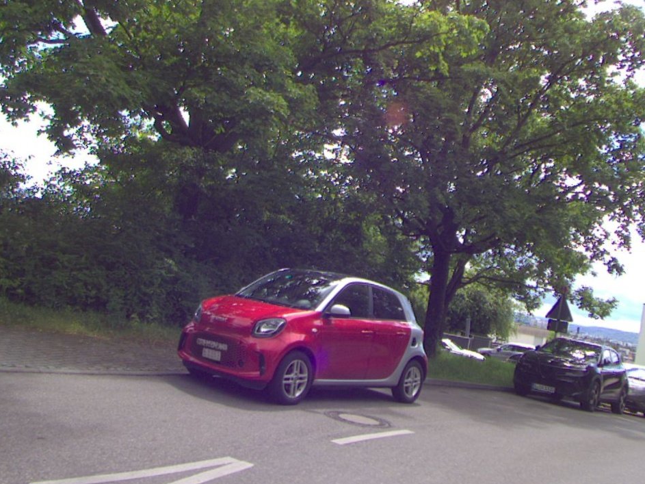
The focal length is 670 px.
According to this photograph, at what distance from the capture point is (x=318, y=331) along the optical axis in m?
7.73

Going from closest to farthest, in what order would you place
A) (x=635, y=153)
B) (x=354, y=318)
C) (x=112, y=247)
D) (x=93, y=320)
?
(x=354, y=318), (x=93, y=320), (x=112, y=247), (x=635, y=153)

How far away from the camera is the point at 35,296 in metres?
10.8

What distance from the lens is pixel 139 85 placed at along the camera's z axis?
32.7 feet

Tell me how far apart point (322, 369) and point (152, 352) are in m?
2.72

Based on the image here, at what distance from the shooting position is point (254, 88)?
33.6ft

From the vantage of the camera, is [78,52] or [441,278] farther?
[441,278]

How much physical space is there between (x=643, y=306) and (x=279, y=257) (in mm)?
41876

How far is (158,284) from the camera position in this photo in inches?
468

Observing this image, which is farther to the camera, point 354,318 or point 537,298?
point 537,298

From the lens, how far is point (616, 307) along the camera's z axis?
2798 cm

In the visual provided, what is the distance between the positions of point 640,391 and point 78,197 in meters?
15.1

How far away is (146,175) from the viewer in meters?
15.8

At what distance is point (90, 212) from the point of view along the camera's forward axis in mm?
14142

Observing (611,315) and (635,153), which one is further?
(611,315)

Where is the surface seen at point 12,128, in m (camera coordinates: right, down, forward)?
(-6.89, -2.43, 15.15)

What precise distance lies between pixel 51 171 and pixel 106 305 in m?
3.31

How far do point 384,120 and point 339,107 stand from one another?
1619 millimetres

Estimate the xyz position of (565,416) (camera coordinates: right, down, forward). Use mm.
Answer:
(4302, 2978, 11850)

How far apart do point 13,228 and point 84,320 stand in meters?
2.40

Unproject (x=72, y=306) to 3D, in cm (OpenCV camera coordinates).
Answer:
(-411, 102, 1112)

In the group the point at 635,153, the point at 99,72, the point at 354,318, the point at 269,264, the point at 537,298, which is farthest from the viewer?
the point at 537,298

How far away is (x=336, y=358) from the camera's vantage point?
7.98 m
